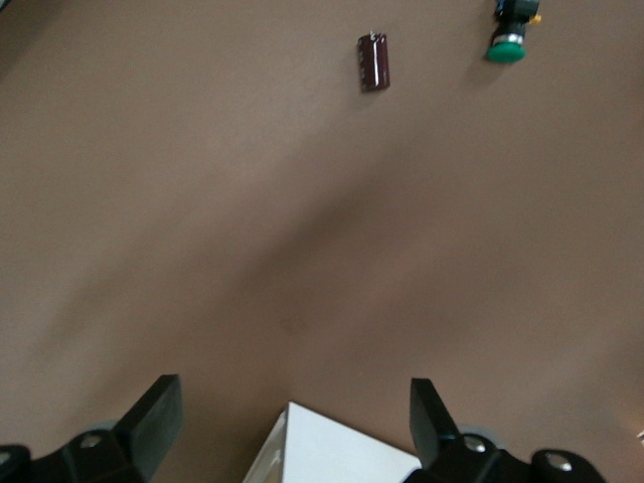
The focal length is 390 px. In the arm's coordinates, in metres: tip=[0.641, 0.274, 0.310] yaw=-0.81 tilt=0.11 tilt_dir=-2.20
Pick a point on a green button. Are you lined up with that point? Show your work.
Green button: pixel (510, 31)
Where the gripper would land: (307, 234)
Error right in the image ≈ 0.215 m
Error up in the image ≈ 0.215 m
Image right, in the arm's axes = (cos(yaw), sin(yaw)) = (cos(-0.81), sin(-0.81)) = (0.689, -0.724)
Image up, in the arm's axes = (-sin(yaw), cos(yaw)) = (0.724, 0.689)
Move = error right × image right + error up × image up = 0.215 × (0.689, -0.724) + 0.215 × (0.724, 0.689) = (0.304, -0.008) m
New position = tip + move = (0.641, 0.274) + (0.304, -0.008) = (0.945, 0.266) m
Distance to move = √(0.304² + (-0.008)²) = 0.304 m
Lined up (within 0.02 m)? 0.304 ≥ 0.02, so no
